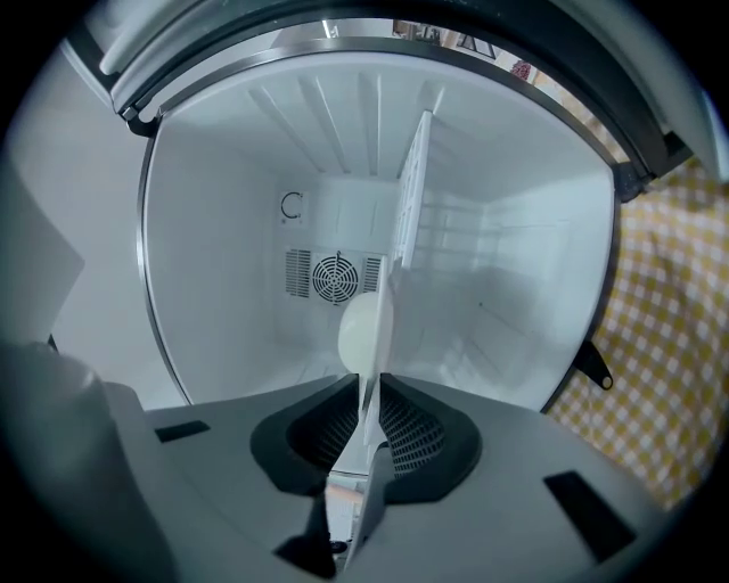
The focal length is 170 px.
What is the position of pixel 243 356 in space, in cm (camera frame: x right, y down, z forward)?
(-20.6, 10.9, 24.9)

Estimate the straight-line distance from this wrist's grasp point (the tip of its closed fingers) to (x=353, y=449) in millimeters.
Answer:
168

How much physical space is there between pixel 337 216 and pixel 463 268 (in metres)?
0.232

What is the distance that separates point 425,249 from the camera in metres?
0.278

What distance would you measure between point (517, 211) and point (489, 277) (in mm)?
110

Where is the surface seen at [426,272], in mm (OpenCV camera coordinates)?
(107, -35, 288)

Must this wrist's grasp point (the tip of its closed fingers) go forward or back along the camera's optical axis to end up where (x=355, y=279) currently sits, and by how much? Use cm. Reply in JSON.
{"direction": "forward", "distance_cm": 18.7}

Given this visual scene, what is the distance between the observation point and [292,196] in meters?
0.266

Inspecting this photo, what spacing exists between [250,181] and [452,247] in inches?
13.19

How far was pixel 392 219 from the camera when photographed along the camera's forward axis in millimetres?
267

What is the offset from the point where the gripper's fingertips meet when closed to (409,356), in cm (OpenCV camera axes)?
(9.9, 7.8, 23.0)

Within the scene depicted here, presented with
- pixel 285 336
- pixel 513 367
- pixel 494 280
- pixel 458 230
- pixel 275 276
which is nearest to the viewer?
pixel 513 367

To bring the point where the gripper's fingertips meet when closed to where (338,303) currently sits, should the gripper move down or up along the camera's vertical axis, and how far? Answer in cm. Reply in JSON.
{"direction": "up", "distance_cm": 3.4}

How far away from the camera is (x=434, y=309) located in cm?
30.5

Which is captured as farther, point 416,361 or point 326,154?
point 416,361

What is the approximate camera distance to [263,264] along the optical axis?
282 millimetres

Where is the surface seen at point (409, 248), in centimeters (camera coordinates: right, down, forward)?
(3.3, -3.3, 12.3)

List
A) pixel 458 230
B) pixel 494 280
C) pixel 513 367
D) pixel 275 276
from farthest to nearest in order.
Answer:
1. pixel 275 276
2. pixel 458 230
3. pixel 494 280
4. pixel 513 367

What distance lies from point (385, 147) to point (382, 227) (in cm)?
12.9

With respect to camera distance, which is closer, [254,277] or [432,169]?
[432,169]

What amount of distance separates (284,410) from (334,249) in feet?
0.852

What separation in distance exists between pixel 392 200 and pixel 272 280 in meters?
0.259

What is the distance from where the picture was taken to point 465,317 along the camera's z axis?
29.5 cm

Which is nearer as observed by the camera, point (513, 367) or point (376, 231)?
point (513, 367)

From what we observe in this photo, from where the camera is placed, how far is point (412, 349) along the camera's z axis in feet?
1.087

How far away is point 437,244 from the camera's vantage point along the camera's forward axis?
0.895ft

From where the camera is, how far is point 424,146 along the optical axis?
98 millimetres
